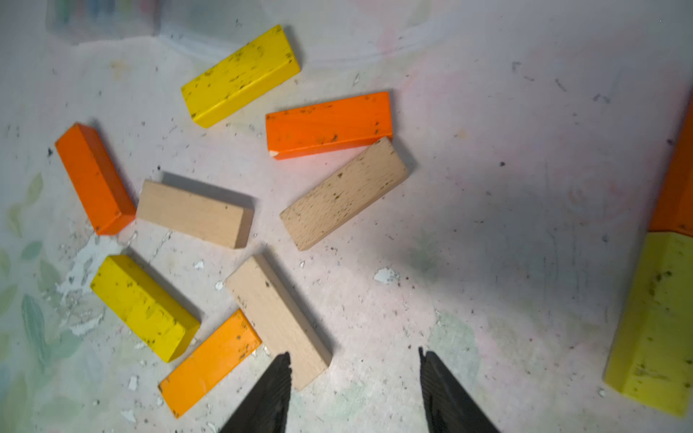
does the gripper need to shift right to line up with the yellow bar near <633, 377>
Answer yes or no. Yes.
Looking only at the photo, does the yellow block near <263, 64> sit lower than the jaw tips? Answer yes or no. No.
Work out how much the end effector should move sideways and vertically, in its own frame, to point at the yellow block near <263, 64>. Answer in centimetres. In the end effector's frame, pointing the fingers straight at the yellow block near <263, 64> calls for a shift of 6.6 cm to the left and 10.7 cm up.
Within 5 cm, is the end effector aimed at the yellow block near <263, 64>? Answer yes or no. No.
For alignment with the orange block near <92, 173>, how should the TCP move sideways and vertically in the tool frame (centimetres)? Move 21.8 cm to the left and 3.2 cm up to align with the orange block near <92, 173>.
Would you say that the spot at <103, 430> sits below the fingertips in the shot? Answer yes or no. Yes.
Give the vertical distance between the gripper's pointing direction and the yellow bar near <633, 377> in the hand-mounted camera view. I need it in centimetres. It's 4.2 cm down.
